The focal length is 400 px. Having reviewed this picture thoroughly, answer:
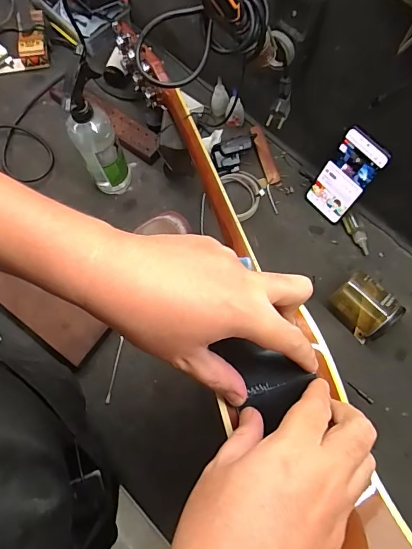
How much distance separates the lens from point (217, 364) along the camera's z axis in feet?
0.970

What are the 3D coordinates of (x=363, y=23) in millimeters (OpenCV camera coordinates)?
(179, -286, 454)

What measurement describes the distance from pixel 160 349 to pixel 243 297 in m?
0.067

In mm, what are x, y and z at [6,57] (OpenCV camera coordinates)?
(-397, -430, 792)

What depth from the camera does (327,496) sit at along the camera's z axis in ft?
0.734

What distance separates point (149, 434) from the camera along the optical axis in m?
0.596

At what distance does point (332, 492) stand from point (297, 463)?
0.082 ft

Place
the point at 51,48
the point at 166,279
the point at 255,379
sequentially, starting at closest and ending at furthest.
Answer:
the point at 166,279 → the point at 255,379 → the point at 51,48

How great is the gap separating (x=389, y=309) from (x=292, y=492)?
0.428 metres

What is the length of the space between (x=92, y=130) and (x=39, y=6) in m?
0.443

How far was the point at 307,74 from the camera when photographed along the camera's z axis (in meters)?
0.554

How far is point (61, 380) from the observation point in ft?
1.651

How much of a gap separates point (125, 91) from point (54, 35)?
0.218m

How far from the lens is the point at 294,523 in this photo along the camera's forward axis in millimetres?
209

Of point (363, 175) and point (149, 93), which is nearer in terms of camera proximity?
point (363, 175)

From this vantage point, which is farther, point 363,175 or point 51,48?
point 51,48

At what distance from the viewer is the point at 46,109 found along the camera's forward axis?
2.528ft

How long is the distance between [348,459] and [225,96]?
0.647 metres

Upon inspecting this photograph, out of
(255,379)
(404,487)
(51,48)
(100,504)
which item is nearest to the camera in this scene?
(255,379)

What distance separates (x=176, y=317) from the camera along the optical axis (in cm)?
25.9

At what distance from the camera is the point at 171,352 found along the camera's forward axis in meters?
0.273

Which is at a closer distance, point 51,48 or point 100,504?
point 100,504

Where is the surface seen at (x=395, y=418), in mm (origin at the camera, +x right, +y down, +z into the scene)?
(286, 217, 601)
